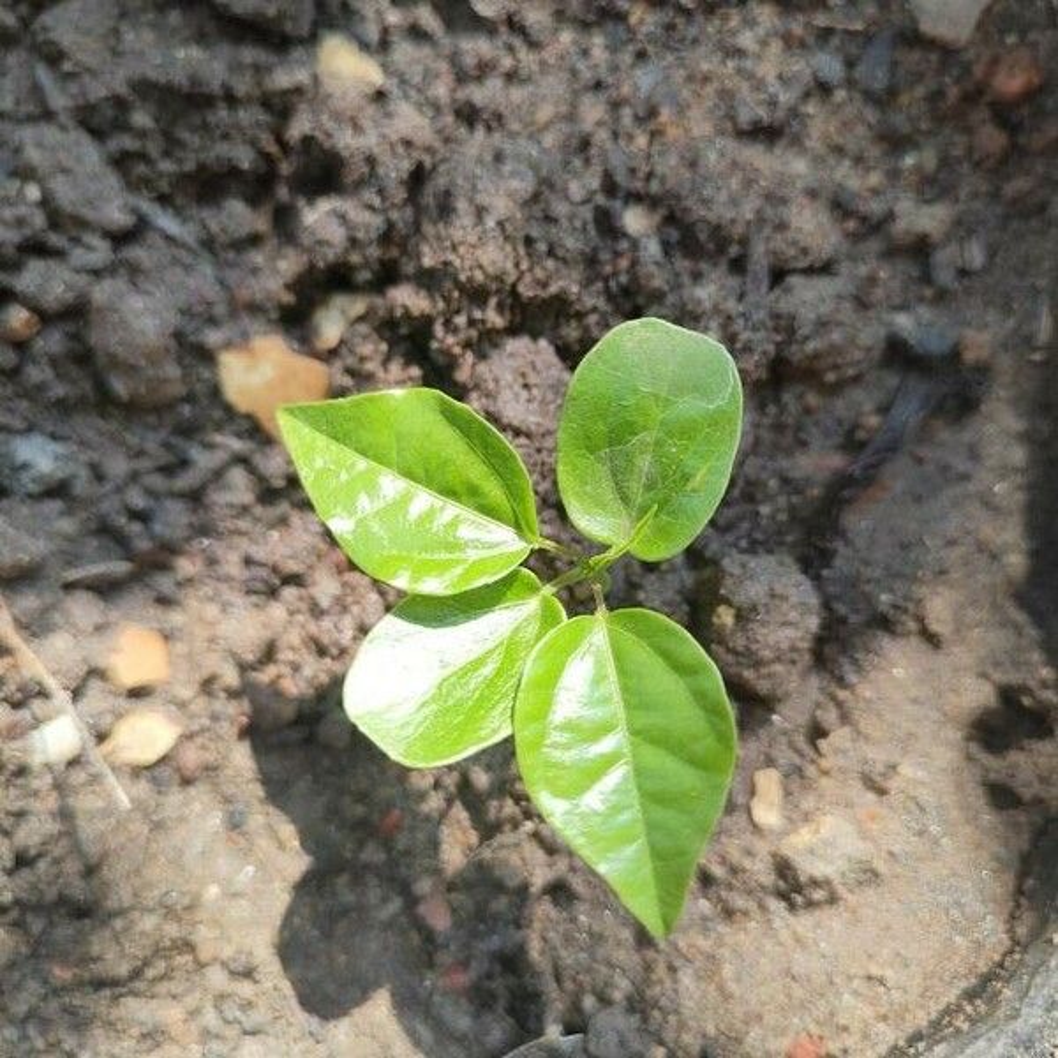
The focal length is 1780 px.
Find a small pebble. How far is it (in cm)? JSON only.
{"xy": [99, 573], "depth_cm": 28.3}
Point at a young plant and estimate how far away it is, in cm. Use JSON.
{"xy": [512, 626], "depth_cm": 26.1}
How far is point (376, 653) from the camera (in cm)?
25.2
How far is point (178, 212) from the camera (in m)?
0.28
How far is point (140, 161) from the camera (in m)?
0.28
